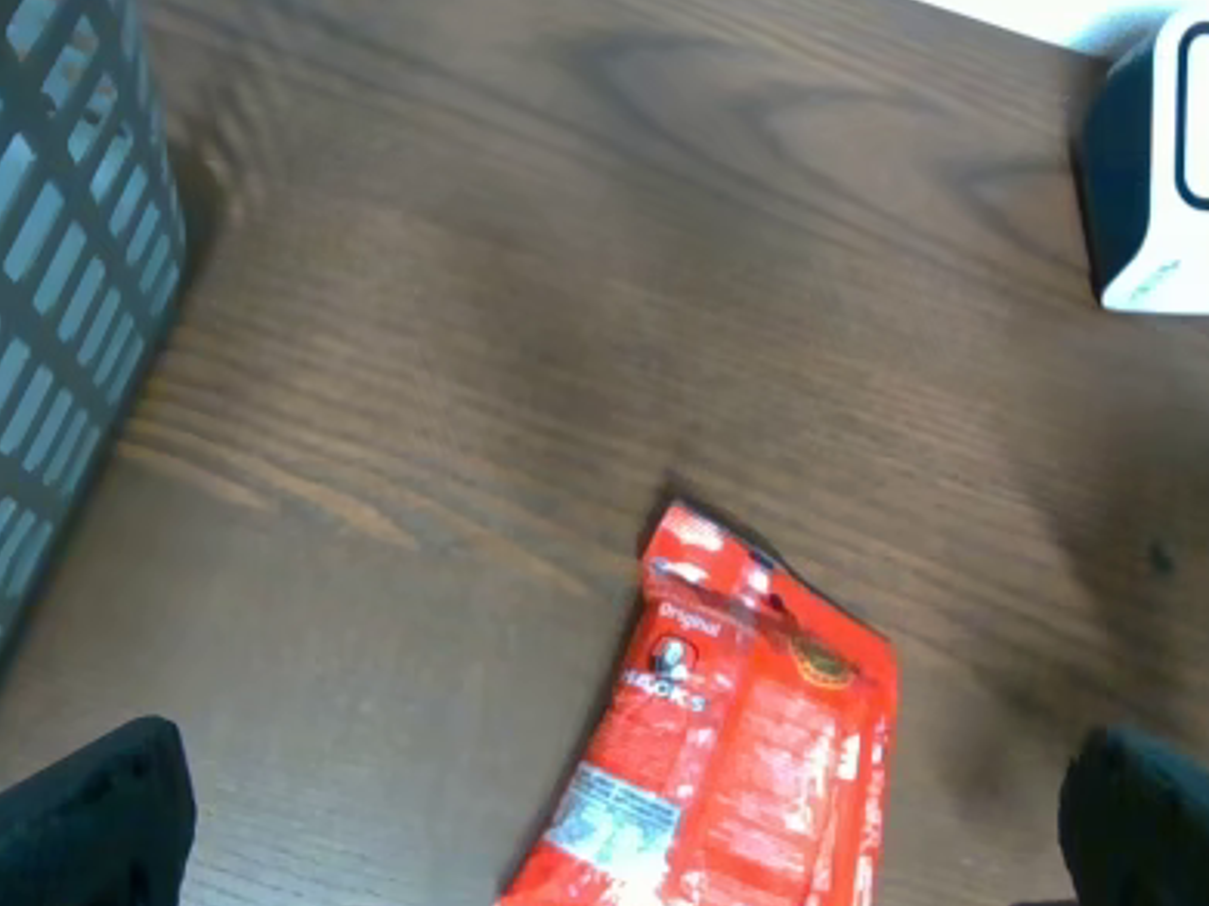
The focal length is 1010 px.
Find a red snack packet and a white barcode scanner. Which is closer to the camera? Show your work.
Red snack packet: at (706, 858), depth ≈ 36.3 cm
White barcode scanner: at (1201, 146), depth ≈ 44.6 cm
Comparison: 36.3 < 44.6
Answer: red snack packet
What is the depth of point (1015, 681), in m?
0.435
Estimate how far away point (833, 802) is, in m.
0.381
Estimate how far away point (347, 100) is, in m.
0.469
